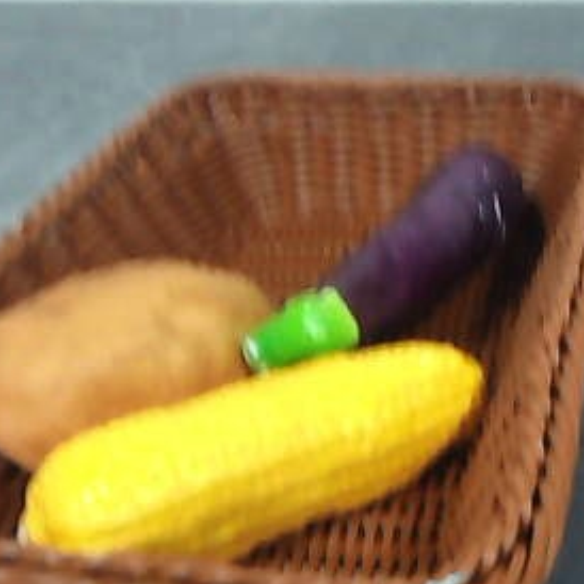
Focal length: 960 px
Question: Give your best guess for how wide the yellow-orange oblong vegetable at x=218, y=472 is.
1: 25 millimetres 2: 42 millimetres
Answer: 2: 42 millimetres

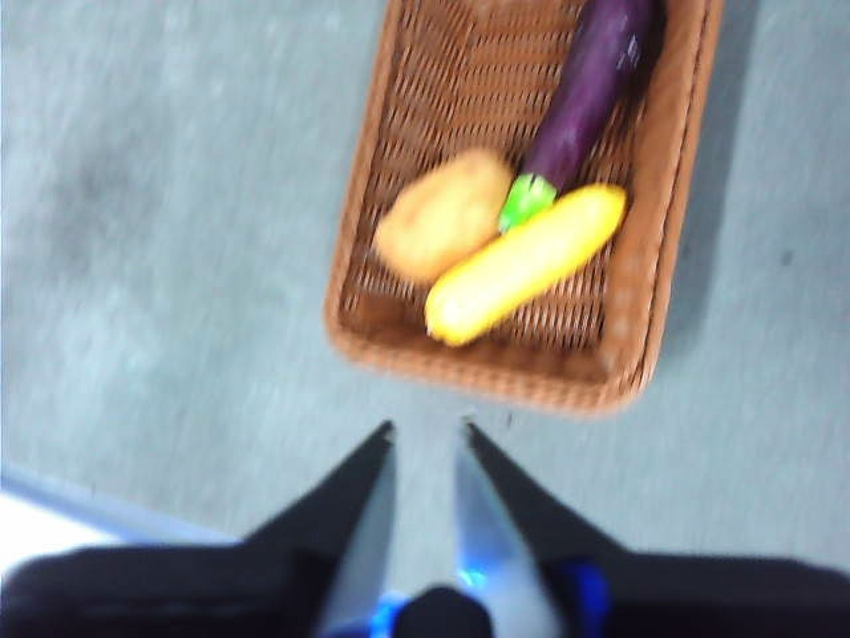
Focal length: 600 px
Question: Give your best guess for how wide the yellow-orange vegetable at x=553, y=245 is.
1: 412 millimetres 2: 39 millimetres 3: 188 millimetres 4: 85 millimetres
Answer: 2: 39 millimetres

